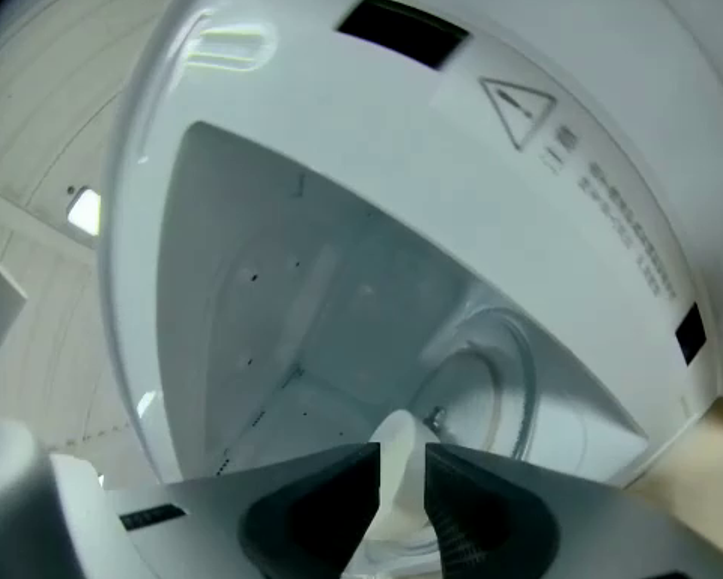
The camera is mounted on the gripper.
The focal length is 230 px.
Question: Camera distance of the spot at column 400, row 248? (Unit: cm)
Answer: Close to 30.3cm.

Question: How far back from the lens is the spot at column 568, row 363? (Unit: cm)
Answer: Looks like 9.8cm.

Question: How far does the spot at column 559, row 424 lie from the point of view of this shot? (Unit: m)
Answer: 0.082m.

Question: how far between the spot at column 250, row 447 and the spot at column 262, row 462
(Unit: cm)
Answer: I get 2.3cm.

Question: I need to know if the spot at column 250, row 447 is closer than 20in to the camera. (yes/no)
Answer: yes

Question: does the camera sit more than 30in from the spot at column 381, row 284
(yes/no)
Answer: no

